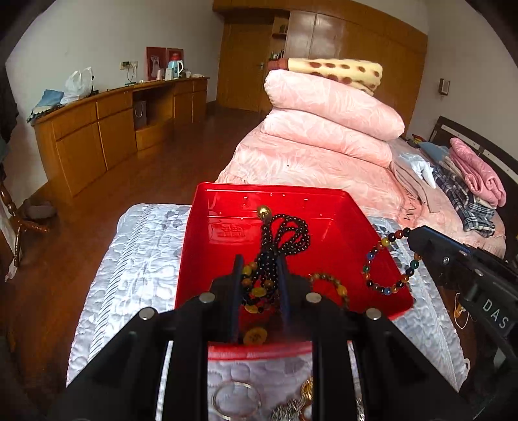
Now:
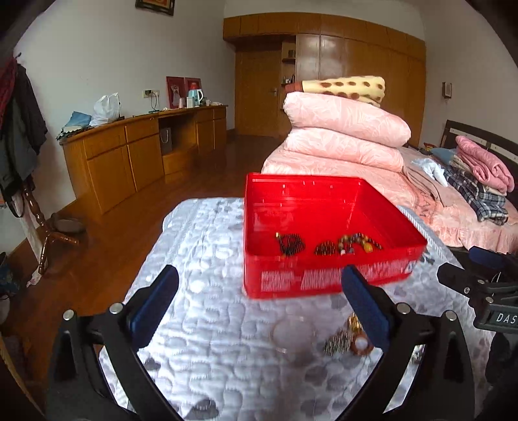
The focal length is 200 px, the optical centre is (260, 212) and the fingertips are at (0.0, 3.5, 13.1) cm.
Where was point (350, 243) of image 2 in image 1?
[320, 280]
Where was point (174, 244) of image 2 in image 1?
[114, 273]
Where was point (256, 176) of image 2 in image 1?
[211, 186]
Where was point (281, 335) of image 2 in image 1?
[224, 400]
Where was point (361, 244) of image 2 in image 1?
[334, 283]
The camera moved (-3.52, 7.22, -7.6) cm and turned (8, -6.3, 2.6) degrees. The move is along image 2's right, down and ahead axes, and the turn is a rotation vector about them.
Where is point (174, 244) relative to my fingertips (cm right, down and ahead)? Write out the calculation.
Match in image 1: (114, 273)
Lens distortion: too large to triangulate
Estimated depth: about 29.2 cm
Right of the camera: about -13.7 cm
Down from the camera: about 4.9 cm
From the fingertips = (right, down, depth) - fingertips = (-13.7, 4.9, 29.2) - (0.0, 3.5, 13.1) = (-13.7, 1.4, 16.1) cm
Between the fingers? no
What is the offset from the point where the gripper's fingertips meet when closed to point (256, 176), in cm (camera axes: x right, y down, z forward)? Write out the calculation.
Match in image 1: (211, 186)
Lens distortion: small
With the camera's turn undone = (211, 186) rotated by (-8, 6.3, -2.6) degrees = (234, 216)
Shift in y = 216 - 176 = 40 px
Pixels from centre = 216 - 212 = 4 px
Depth = (focal length * move down - pixels from centre * move ahead) / shift = (200 * 7.22 - 4 * (-7.6)) / 40 = (1444 - (-30.4)) / 40 = 1474.4 / 40 = 36.9 cm
Right of the camera = (x - centre x) * depth / focal length = (256 - 260) * 36.9 / 200 = -0.7 cm
Down from the camera = (y - centre y) * depth / focal length = (176 - 212) * 36.9 / 200 = -6.6 cm
From the fingertips = (right, down, depth) - fingertips = (-0.7, -6.6, 36.9) - (0.0, 3.5, 13.1) = (-0.7, -10.1, 23.8) cm
Between the fingers? no
